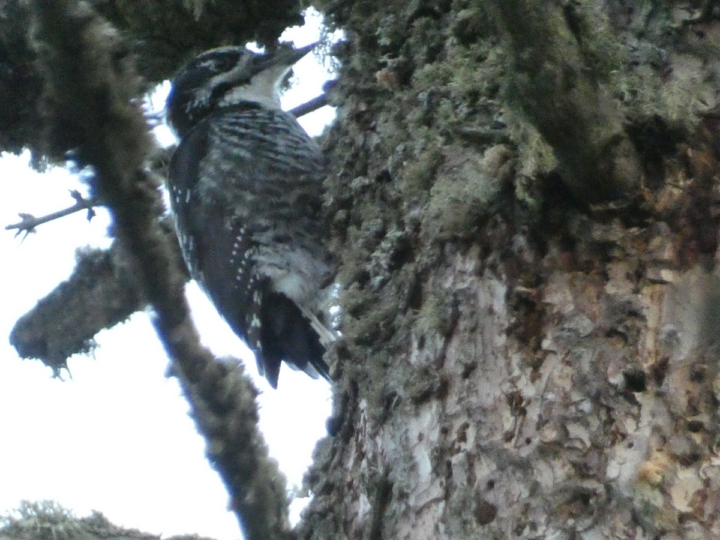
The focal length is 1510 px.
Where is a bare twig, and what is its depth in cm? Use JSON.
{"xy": [55, 215], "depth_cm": 67.0}
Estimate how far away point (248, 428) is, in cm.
39.1
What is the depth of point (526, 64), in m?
0.464
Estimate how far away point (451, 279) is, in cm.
52.1
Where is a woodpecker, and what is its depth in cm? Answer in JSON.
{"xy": [252, 206], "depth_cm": 75.9}
